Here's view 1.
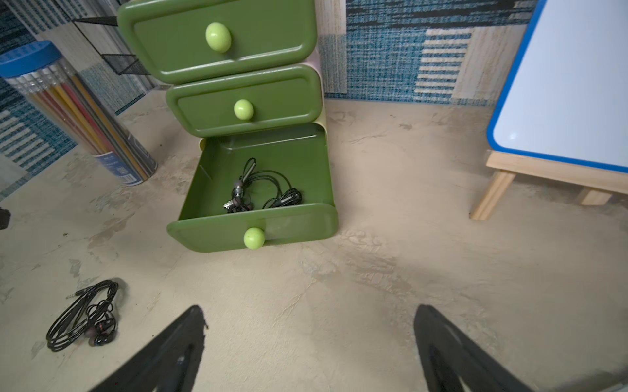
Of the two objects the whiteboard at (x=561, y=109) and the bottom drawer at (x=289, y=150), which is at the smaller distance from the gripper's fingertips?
The whiteboard
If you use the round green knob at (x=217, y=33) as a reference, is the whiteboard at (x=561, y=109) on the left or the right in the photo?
Right
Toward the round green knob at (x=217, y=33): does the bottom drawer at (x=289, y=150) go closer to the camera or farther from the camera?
Closer
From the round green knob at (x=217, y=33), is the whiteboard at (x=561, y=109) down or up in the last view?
Down
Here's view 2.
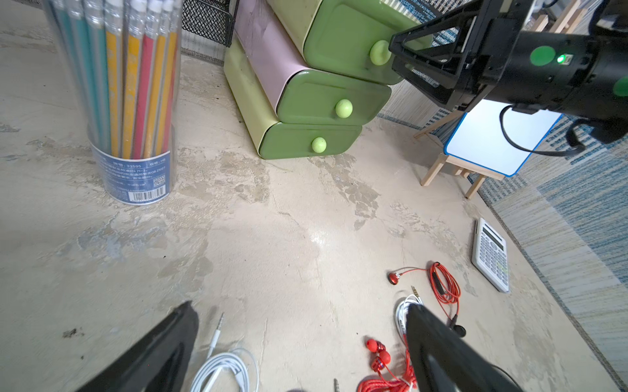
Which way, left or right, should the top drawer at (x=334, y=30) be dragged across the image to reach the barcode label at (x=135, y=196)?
Left
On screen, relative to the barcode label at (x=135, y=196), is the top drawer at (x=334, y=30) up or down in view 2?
Up
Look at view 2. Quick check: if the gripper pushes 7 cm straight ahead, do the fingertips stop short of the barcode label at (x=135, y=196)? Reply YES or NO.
YES
